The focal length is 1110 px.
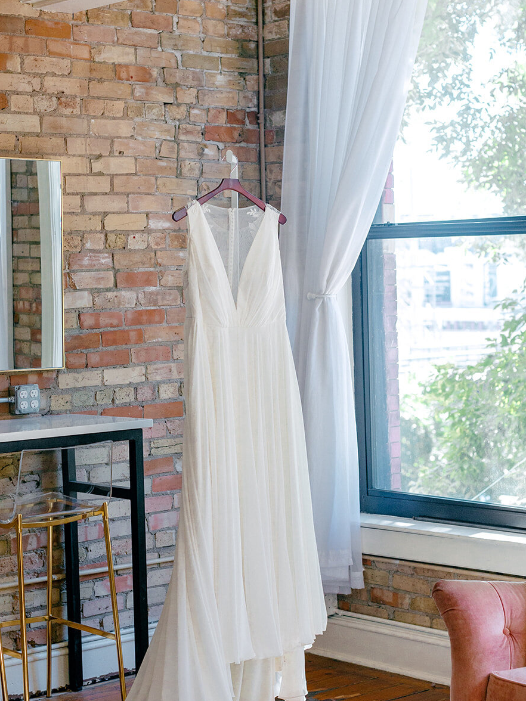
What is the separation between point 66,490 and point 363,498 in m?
1.24

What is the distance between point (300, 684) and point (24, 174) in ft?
6.69

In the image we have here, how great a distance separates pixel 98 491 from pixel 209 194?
1196mm

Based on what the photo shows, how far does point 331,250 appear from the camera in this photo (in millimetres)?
4395

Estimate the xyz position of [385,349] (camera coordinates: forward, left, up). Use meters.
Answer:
(4.50, -0.49, 0.00)

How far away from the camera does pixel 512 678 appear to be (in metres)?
2.77

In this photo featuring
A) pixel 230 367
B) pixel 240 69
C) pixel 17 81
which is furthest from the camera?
pixel 240 69

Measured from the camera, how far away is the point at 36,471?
4.14m

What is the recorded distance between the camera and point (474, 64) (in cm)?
414

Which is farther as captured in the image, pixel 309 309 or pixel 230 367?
pixel 309 309

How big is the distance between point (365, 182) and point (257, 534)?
1572mm

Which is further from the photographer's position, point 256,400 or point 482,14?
point 482,14

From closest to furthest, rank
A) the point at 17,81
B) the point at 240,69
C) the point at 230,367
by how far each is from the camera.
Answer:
the point at 230,367, the point at 17,81, the point at 240,69

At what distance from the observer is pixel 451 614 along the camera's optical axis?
290 cm

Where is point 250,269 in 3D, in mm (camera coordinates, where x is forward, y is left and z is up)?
(3461, 38, 253)

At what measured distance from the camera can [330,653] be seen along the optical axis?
455 centimetres

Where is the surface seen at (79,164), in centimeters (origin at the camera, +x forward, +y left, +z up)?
(426, 70, 71)

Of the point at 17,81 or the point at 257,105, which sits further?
the point at 257,105

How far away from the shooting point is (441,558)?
416 cm

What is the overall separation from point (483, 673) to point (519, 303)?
5.23 ft

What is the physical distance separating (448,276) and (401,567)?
1.15 m

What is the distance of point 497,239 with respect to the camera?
410 centimetres

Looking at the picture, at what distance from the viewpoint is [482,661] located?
9.35 feet
